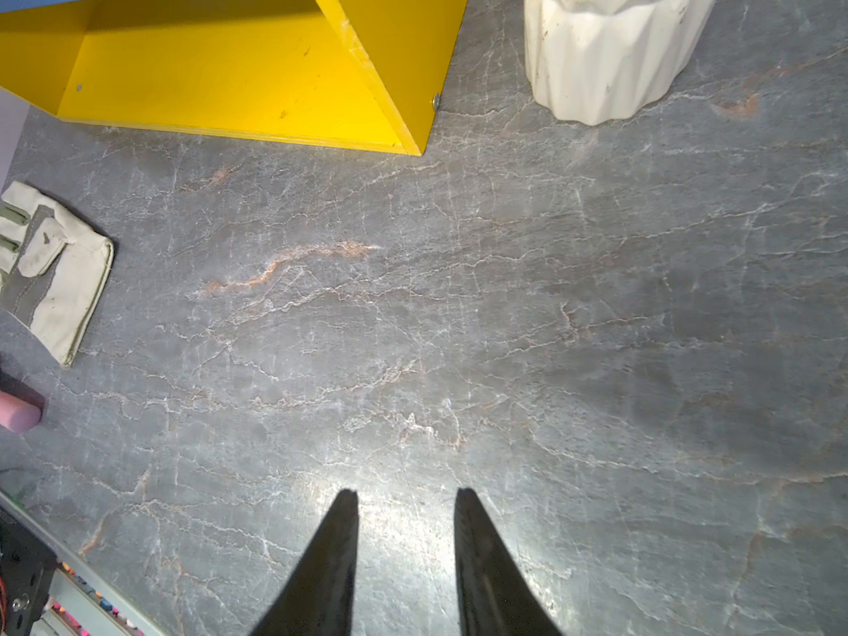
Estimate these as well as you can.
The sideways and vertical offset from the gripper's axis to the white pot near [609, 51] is 9.6 cm to the right and 11.4 cm up.
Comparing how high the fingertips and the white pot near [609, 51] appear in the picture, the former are lower.
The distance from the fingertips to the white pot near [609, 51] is 20.4 cm.
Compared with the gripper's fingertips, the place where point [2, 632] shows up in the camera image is lower.
